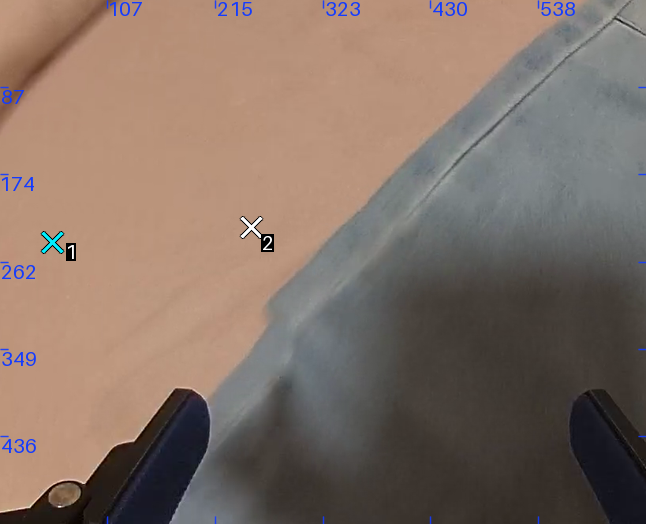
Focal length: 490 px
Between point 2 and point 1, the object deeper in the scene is point 1.
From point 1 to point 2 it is 0.136 metres.
